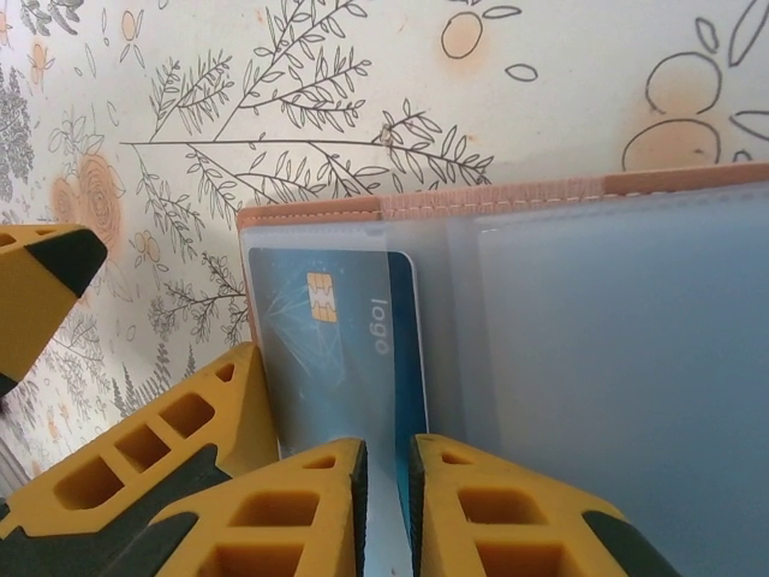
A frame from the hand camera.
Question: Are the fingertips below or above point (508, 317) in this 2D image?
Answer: The fingertips appear below point (508, 317) in the 2D image.

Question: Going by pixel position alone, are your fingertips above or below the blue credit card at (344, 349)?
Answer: In the frame, the fingertips are below the blue credit card at (344, 349).

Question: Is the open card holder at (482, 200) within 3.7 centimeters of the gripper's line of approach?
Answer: no

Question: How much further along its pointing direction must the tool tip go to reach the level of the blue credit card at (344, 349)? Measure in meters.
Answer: The blue credit card at (344, 349): 0.019 meters.

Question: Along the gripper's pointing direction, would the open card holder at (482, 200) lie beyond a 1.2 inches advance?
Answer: no

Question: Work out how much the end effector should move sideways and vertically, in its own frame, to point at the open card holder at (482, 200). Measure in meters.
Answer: Move the gripper 0.017 meters to the right and 0.048 meters up.

